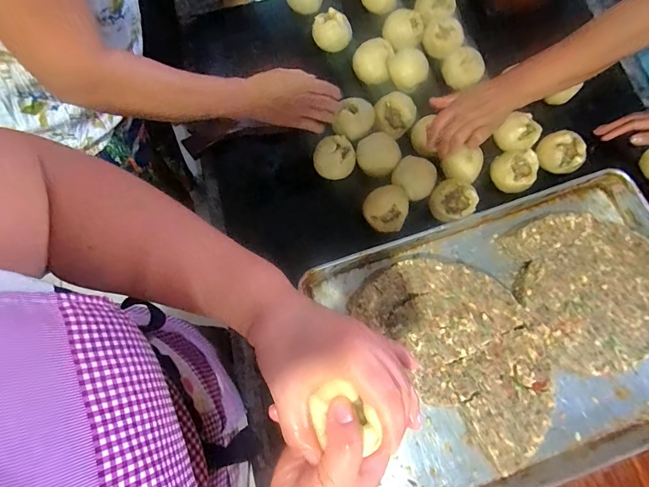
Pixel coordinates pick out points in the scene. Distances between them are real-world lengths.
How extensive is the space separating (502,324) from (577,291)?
0.454 feet

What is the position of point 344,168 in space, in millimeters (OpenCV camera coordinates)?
(36, -134, 680)

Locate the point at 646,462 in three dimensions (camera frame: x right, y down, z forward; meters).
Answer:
(0.464, 0.316, 0.546)

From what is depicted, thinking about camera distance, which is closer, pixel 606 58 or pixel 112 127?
pixel 606 58

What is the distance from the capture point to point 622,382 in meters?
0.61

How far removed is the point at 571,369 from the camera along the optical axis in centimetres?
57.2

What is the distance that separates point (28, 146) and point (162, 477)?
24.8cm

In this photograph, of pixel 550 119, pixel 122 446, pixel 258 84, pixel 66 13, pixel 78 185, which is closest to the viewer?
pixel 122 446

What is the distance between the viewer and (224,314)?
288 mm

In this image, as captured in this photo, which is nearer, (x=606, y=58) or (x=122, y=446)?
(x=122, y=446)

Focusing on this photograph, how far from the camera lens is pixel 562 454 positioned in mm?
569

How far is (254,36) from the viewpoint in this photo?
32.12 inches

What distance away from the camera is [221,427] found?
380 mm

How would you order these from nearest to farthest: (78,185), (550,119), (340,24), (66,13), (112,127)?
(78,185), (66,13), (112,127), (340,24), (550,119)

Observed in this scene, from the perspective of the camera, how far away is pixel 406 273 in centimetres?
61.1

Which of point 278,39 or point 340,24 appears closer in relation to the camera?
point 340,24

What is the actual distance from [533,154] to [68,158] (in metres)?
0.68

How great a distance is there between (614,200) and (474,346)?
0.40m

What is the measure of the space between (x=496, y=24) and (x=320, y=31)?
39.7cm

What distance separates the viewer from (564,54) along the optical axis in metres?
0.56

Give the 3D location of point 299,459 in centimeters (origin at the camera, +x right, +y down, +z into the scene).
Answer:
(-2.1, 17.7, 31.0)

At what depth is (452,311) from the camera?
589 millimetres

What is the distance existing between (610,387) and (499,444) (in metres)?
0.23
